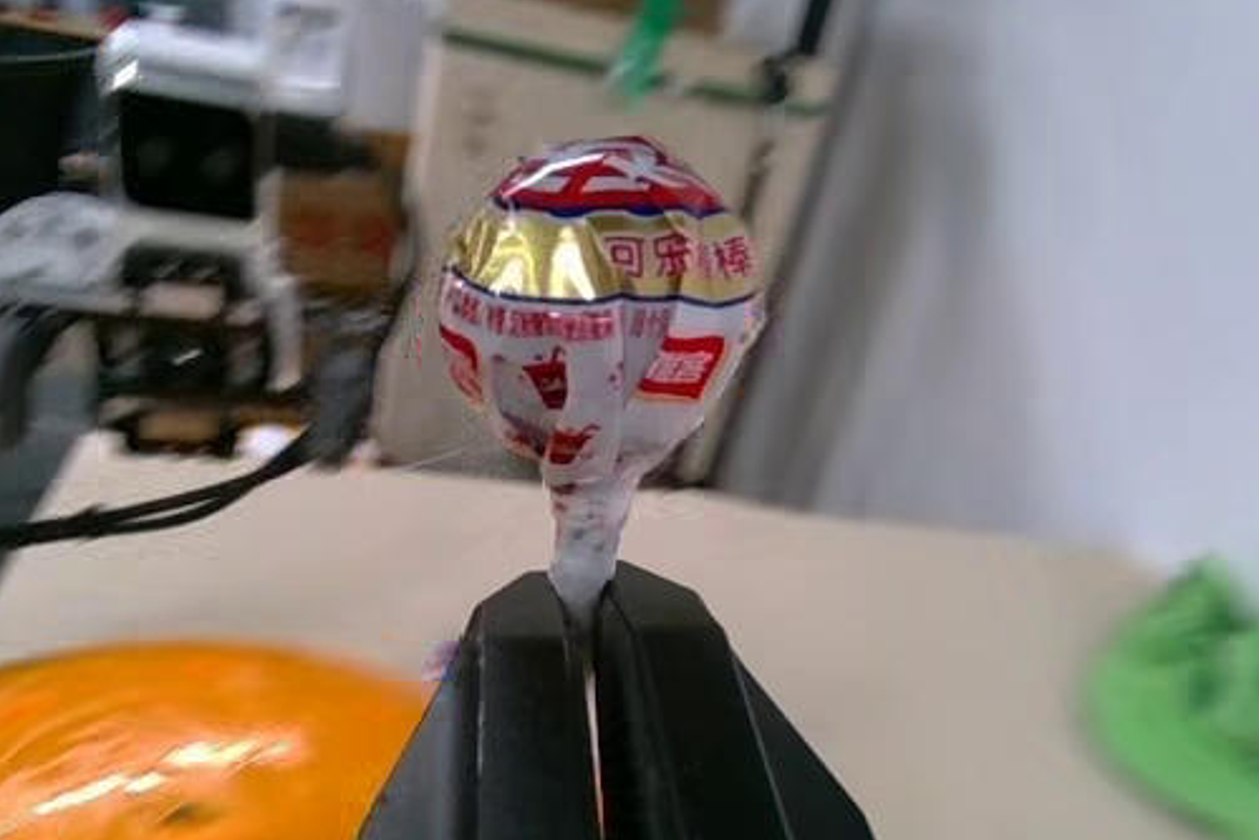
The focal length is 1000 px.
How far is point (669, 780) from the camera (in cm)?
6.6
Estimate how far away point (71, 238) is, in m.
0.281
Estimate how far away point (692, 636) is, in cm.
8.3
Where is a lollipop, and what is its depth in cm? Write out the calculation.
Location: (599, 293)
Edge pixels: (441, 275), (697, 428)
Size in pixels = √((697 - 441)² + (428 - 275)²) = 298 px
True size ≈ 2.8 cm
Depth = focal length × true size / size in pixels = 1000 × 2.8 / 298 = 9.4 cm
